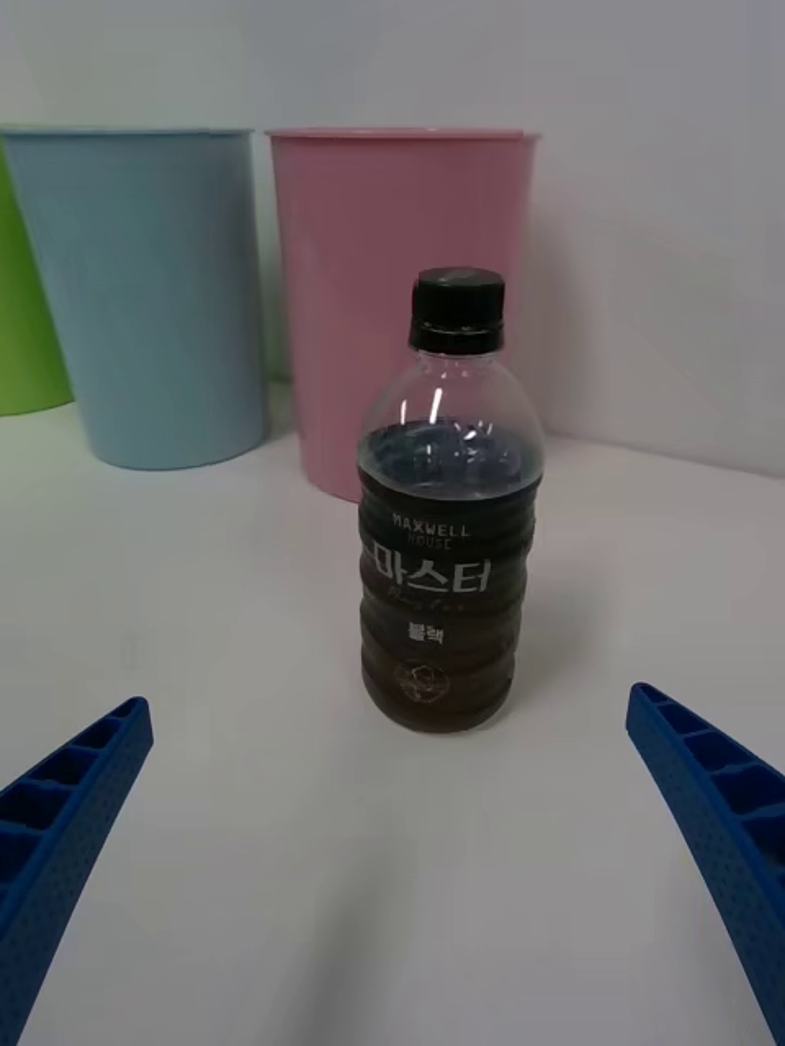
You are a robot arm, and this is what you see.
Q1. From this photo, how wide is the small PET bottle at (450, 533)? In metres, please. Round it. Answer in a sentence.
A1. From the image, the width of the small PET bottle at (450, 533) is estimated at 0.06 m.

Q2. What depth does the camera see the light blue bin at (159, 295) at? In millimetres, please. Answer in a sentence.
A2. Along the camera's viewing axis, the light blue bin at (159, 295) is 421 mm out.

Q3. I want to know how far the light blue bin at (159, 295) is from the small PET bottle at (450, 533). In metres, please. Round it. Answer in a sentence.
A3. The segment joining the light blue bin at (159, 295) and the small PET bottle at (450, 533) has a length of 0.31 m.

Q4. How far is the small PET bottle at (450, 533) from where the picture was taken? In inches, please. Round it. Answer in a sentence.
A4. From the lens, the small PET bottle at (450, 533) is about 9 in away.

